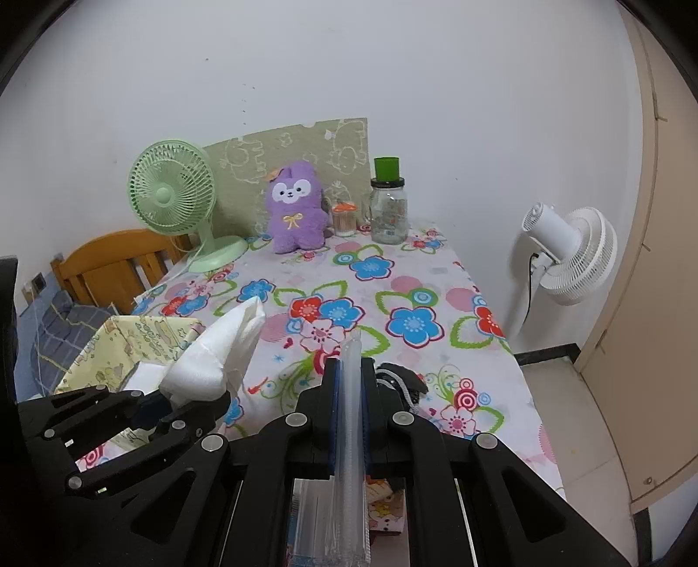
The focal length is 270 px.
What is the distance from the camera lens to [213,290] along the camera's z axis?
19.69 inches

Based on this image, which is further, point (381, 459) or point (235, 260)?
point (235, 260)

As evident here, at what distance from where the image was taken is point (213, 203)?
0.493 meters

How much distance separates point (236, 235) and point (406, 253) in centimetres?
45.2

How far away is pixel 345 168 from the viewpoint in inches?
24.19

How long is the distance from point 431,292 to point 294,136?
49.2 cm

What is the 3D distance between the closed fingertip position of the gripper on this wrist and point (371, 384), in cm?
3.3

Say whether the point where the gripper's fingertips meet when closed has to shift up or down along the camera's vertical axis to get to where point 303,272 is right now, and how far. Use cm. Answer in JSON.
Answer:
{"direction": "up", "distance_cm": 8.7}

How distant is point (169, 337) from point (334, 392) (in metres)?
0.283

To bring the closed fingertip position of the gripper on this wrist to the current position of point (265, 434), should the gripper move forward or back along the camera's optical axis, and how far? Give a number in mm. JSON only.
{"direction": "back", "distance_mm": 60}

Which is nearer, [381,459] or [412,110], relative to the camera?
[381,459]

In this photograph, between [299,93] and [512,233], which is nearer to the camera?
[299,93]

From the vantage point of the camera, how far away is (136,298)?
0.506 metres

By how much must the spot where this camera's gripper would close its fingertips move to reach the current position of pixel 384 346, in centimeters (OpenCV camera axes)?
(4.7, 2.4, 20.8)

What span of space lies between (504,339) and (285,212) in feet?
1.607

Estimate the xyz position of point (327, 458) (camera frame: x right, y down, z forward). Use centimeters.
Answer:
(-0.5, 4.5, 6.6)

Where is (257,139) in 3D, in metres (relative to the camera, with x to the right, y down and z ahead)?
(-0.225, -0.401, 0.566)

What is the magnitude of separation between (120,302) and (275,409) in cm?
102.4

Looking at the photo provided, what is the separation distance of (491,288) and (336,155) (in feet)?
2.095

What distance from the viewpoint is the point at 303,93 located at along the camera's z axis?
19.62 inches

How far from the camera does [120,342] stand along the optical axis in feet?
0.954

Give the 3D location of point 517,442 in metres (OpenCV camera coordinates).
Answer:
(0.173, 0.145, 0.203)

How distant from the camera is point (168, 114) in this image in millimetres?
486

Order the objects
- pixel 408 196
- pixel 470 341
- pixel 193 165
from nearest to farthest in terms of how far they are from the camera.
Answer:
pixel 470 341, pixel 193 165, pixel 408 196

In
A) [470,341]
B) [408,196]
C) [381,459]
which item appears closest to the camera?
[381,459]

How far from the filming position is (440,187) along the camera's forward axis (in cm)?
63.1

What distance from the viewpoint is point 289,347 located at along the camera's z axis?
1.156ft
